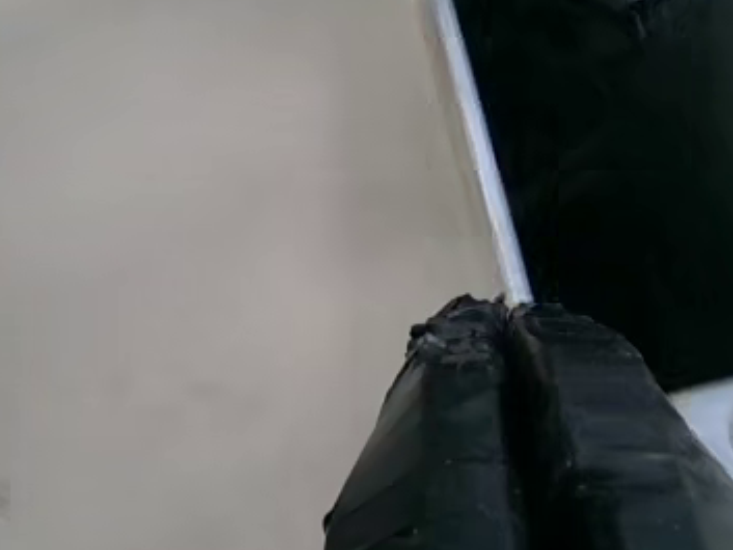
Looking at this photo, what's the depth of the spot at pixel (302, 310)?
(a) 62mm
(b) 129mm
b

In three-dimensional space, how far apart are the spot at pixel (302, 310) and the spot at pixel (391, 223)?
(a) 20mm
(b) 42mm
a

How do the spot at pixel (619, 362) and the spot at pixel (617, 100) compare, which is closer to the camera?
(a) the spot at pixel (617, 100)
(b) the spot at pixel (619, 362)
b

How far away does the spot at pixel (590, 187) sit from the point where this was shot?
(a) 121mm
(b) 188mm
a

